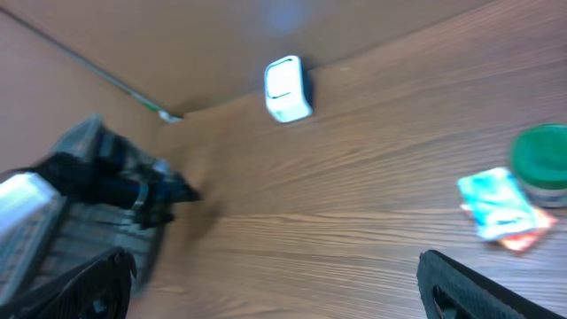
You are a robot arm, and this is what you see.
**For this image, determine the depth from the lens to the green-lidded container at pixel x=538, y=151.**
Looks like 29.7 centimetres.

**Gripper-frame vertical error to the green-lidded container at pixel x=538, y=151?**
It's 4.6 centimetres down in the gripper's frame.

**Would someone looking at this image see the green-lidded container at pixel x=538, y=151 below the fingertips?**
No.

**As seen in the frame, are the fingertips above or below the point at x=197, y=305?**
In the frame, the fingertips are above the point at x=197, y=305.

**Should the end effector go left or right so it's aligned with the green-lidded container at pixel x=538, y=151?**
Right, as far as I can tell.

